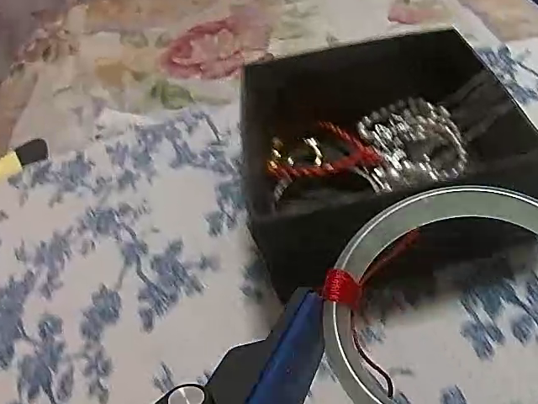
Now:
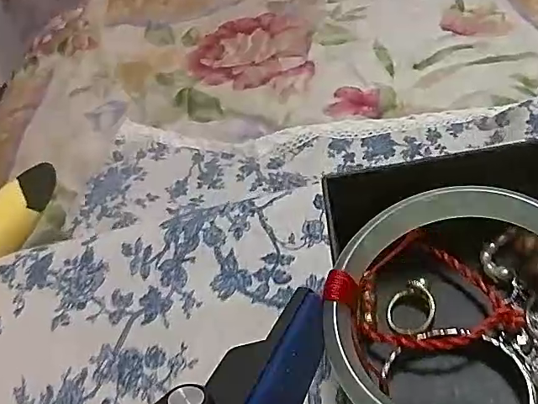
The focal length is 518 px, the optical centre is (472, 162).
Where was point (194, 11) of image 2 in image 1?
[165, 17]
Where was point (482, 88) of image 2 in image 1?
hidden
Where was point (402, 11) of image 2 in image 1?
[352, 6]
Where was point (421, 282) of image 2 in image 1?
[313, 143]
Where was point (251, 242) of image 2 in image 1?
[200, 136]
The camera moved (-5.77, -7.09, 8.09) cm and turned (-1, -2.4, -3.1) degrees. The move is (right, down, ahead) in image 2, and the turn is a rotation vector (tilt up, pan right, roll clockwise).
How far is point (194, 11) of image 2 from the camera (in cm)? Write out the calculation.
Same point in image 1: (165, 17)
Lens distortion: too large to triangulate
Estimated depth ≈ 101.2 cm
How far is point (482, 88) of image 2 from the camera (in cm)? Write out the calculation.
Same point in image 1: hidden, so can't triangulate
Estimated depth ≈ 83.6 cm
